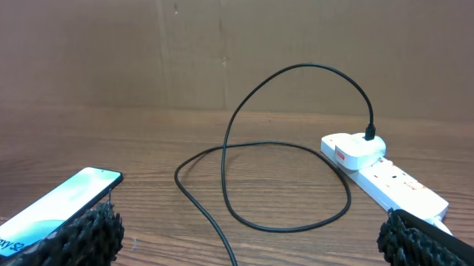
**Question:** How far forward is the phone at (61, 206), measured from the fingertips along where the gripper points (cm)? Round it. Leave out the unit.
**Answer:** 20

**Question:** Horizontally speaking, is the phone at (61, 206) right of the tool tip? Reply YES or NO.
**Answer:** NO.

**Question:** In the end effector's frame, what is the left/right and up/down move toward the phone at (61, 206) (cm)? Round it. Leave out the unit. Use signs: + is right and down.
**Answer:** [-26, 18]

